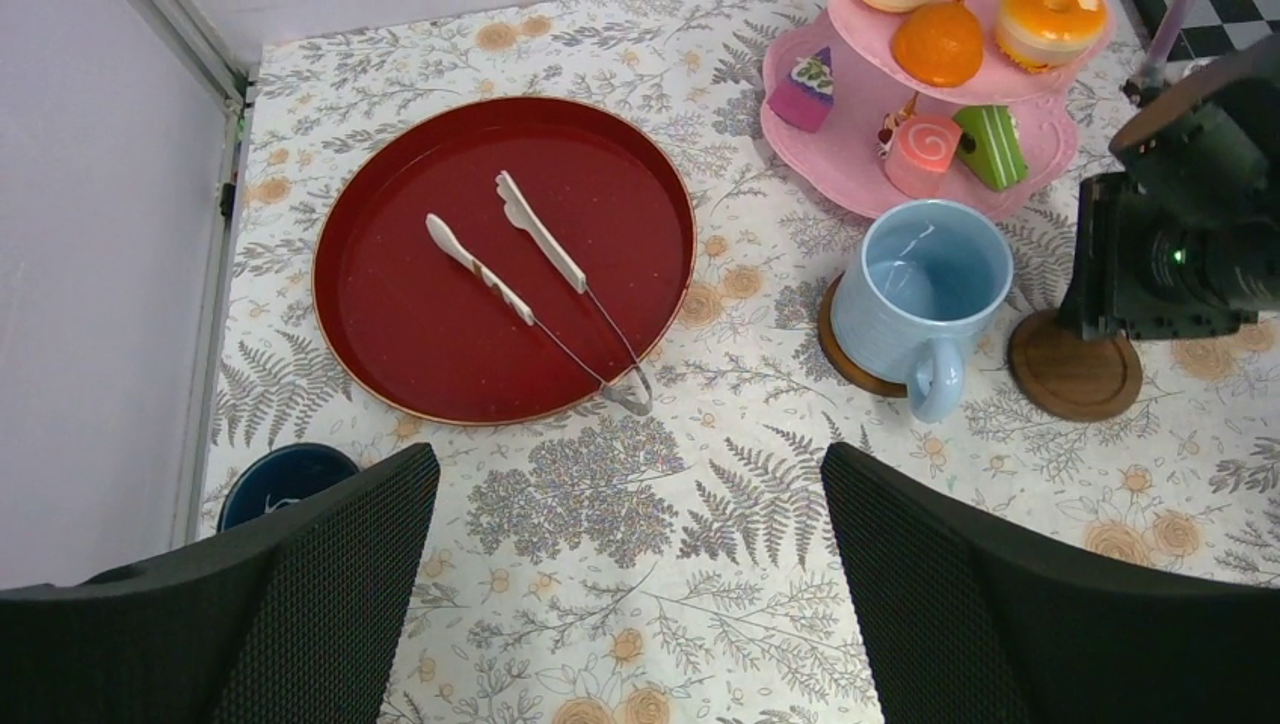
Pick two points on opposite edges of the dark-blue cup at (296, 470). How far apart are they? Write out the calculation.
Real size ≈ 7.1 cm
Endpoints: (222, 502), (340, 452)
Size in pixels = √((340 - 222)² + (502 - 452)²) = 128 px
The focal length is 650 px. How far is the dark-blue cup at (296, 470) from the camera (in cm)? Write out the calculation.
Depth = focal length × real size / size in pixels = 650 × 7.1 / 128 = 36.1 cm
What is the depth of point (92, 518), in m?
0.428
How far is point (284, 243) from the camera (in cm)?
55.0
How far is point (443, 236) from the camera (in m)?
0.493
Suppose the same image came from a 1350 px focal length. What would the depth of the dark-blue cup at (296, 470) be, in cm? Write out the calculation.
Depth = focal length × real size / size in pixels = 1350 × 7.1 / 128 = 74.9 cm
